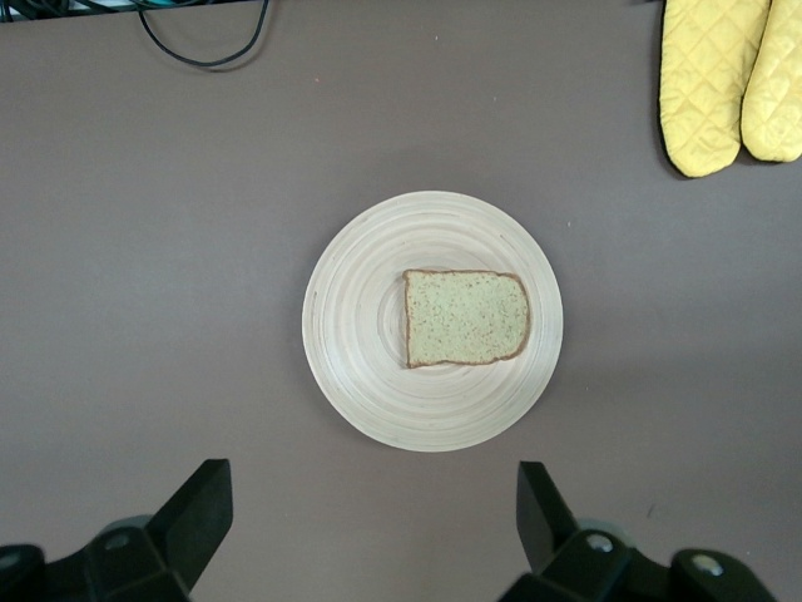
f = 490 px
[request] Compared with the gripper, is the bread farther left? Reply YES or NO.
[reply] NO
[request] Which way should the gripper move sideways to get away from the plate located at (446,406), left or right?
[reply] left
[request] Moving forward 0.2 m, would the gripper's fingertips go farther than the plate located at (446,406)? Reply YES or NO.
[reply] NO
